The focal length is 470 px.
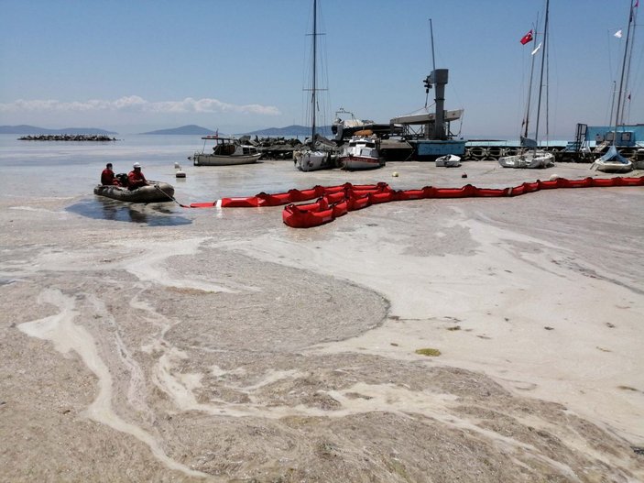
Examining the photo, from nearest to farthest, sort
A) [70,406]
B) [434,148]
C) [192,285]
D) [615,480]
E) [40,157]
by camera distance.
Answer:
1. [615,480]
2. [70,406]
3. [192,285]
4. [434,148]
5. [40,157]

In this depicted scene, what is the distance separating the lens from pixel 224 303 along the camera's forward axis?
7.47 metres

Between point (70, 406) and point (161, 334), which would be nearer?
point (70, 406)

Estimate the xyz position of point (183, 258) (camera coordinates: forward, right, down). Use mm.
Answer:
(10422, -3038, 382)

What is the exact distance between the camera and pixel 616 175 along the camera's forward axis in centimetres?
3203

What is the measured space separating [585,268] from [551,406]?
614cm

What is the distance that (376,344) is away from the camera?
5977 mm

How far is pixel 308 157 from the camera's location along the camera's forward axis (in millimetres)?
36406

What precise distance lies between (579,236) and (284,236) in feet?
26.3

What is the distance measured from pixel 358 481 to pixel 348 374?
169cm

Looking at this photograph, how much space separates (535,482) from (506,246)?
29.2 feet

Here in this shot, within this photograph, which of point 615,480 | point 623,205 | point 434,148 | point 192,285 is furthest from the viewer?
point 434,148

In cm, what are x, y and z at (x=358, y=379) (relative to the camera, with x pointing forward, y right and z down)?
(500, 39, 146)

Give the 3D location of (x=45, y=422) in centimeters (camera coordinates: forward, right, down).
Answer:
(427, -249, 163)

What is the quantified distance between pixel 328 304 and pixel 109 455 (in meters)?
4.12

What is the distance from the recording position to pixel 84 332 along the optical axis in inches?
254

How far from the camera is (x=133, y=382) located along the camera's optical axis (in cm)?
508

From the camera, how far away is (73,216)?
16.1 m

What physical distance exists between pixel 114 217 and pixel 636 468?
15.8 meters

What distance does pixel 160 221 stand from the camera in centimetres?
1530

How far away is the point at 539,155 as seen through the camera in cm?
3856

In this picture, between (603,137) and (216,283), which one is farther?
(603,137)

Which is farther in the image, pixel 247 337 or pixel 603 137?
pixel 603 137
